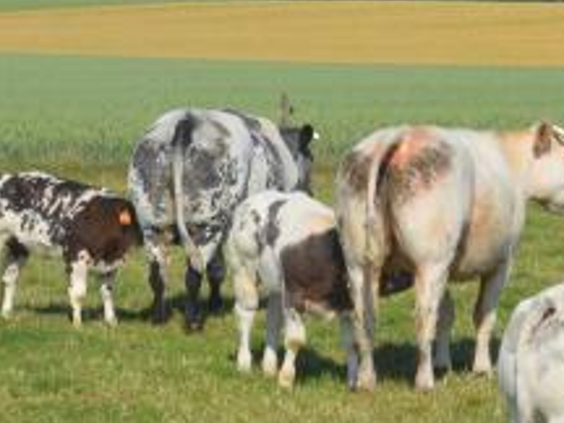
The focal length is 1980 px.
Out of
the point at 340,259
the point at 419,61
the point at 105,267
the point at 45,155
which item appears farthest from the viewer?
the point at 419,61

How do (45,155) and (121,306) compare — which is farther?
(45,155)

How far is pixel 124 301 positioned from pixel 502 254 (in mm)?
6032

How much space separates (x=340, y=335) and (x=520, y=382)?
283 inches

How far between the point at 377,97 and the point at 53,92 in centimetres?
906

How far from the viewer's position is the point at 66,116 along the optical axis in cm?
4428

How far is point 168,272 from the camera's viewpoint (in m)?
22.8

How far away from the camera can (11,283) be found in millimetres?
19558

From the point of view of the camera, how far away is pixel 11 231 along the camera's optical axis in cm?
1913

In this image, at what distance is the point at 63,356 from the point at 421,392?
11.3 ft

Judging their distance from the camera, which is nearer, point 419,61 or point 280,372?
point 280,372

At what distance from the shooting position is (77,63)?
71.2m

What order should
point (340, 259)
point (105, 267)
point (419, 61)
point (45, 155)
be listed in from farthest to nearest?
point (419, 61)
point (45, 155)
point (105, 267)
point (340, 259)

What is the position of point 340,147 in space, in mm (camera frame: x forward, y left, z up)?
(37604, -1112, 1212)

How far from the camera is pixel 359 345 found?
50.8 feet

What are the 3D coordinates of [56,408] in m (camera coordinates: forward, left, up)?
(14.60, 1.63, -1.42)

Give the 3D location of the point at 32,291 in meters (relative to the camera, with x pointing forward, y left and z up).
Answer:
(21.54, 2.65, -0.85)

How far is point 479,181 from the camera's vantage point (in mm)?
15579

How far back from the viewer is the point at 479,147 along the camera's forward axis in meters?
15.9

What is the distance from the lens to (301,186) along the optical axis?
2037 cm

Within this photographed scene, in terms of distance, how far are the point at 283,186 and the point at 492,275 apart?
380 cm

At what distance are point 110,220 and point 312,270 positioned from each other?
393 cm

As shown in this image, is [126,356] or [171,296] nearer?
[126,356]
